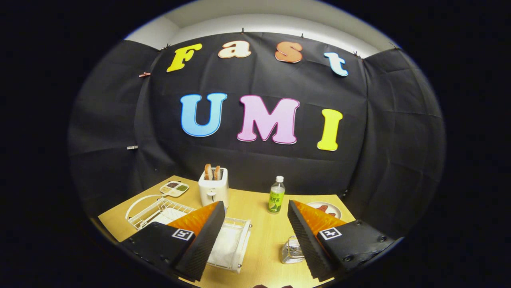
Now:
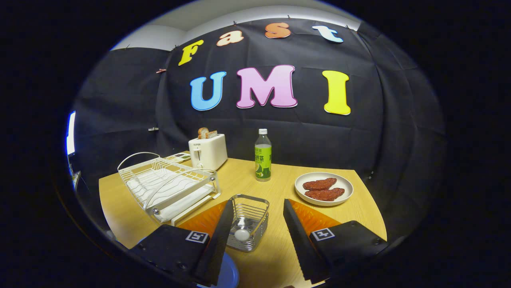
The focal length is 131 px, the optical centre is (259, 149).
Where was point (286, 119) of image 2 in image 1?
[284, 154]
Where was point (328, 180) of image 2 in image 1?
[322, 207]
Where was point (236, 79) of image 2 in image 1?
[239, 106]
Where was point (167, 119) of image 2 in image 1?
[148, 136]
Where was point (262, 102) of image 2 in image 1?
[264, 137]
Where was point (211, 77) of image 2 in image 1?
[209, 97]
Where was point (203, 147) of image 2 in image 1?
[218, 191]
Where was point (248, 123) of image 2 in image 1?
[248, 156]
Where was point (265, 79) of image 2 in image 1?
[269, 112]
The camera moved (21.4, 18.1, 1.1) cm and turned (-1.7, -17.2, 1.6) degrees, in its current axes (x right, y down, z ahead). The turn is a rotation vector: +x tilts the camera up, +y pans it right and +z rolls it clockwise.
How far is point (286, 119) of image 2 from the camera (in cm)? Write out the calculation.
Match in image 1: (284, 154)
Lens distortion: too large to triangulate
Depth ~ 64.6 cm
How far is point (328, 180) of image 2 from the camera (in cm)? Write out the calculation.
Match in image 1: (322, 207)
Lens distortion: too large to triangulate
Depth ~ 39.2 cm
